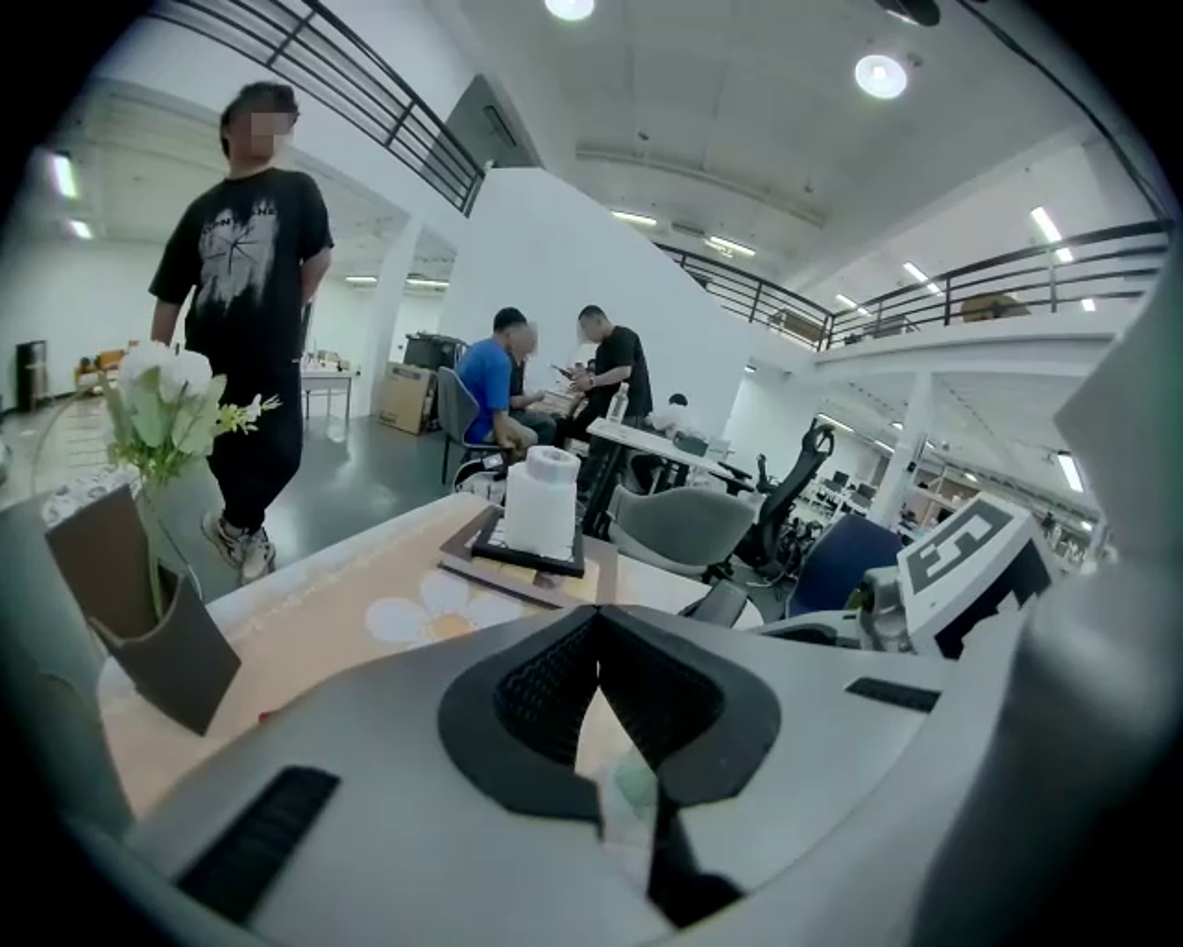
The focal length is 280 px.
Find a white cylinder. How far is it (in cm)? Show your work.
Location: (540, 489)
Edges: (507, 500), (573, 504)
Size in pixels = √((573 - 507)² + (504 - 500)²) = 66 px
Actual size ≈ 8.7 cm
Depth = focal length × actual size / size in pixels = 280 × 8.7 / 66 = 36.9 cm
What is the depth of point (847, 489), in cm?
465.9
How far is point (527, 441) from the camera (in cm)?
180.8
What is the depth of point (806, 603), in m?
0.80
